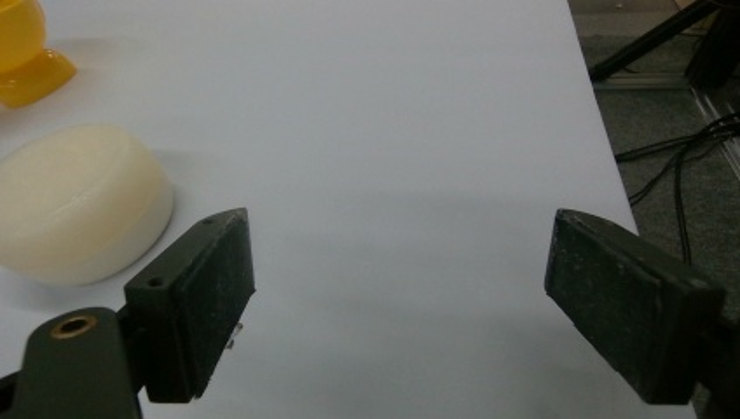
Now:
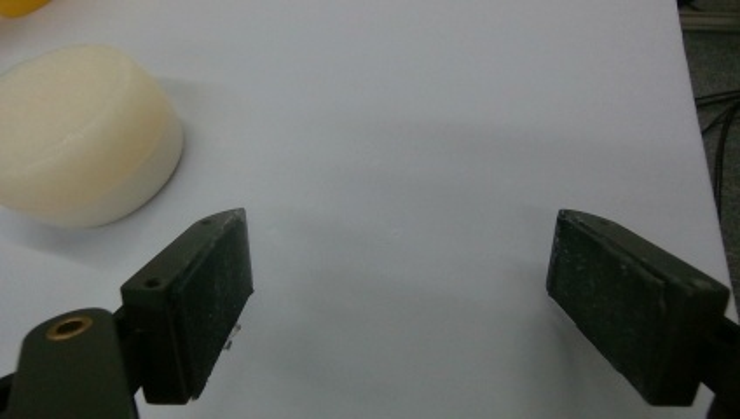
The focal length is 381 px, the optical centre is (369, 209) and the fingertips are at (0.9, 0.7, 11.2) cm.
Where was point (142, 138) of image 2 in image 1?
[137, 199]
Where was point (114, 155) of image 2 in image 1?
[113, 214]
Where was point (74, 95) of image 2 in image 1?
[78, 164]
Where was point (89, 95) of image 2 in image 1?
[93, 163]
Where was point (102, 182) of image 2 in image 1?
[99, 239]
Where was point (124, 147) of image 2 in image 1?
[122, 206]
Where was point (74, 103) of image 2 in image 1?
[78, 171]
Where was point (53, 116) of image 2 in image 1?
[59, 183]
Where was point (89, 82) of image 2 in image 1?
[93, 153]
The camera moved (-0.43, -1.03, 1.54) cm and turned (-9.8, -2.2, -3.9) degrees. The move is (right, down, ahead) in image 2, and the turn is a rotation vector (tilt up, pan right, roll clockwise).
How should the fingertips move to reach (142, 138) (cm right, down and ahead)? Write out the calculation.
Match in image 1: (137, 199)
Lens distortion: small
With the camera's turn undone = (137, 199) rotated by (9.8, 2.2, 3.9) degrees = (155, 118)
Parallax in y = 118 - 138 = -20 px
Pixels from centre = 118 - 209 = -91 px
Depth = (focal length × move down - pixels from centre × move ahead) / parallax = (381 × (-1.03) - (-91) × 1.54) / (-20) = (-392.43 - (-140.14)) / (-20) = -252.29 / (-20) = 12.6 cm
Right of the camera = (x - centre x) × depth / focal length = (142 - 369) × 12.6 / 381 = -7.5 cm
Down from the camera = (y - centre y) × depth / focal length = (138 - 209) × 12.6 / 381 = -2.3 cm
Offset = (right, down, depth) - fingertips = (-7.5, -2.3, 12.6) - (0.9, 0.7, 11.2) = (-8.4, -3.0, 1.4) cm
If I closed now, would that point be between the fingertips? no
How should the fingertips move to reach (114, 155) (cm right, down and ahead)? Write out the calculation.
Match in image 1: (113, 214)
Lens distortion: small
With the camera's turn undone = (113, 214) rotated by (9.8, 2.2, 3.9) degrees = (132, 132)
Parallax in y = 132 - 155 = -23 px
Pixels from centre = 132 - 209 = -77 px
Depth = (focal length × move down - pixels from centre × move ahead) / parallax = (381 × (-1.03) - (-77) × 1.54) / (-23) = (-392.43 - (-118.58)) / (-23) = -273.85 / (-23) = 11.9 cm
Right of the camera = (x - centre x) × depth / focal length = (114 - 369) × 11.9 / 381 = -8.0 cm
Down from the camera = (y - centre y) × depth / focal length = (155 - 209) × 11.9 / 381 = -1.7 cm
Offset = (right, down, depth) - fingertips = (-8.0, -1.7, 11.9) - (0.9, 0.7, 11.2) = (-8.9, -2.4, 0.7) cm
If I closed now, would that point be between the fingertips? no
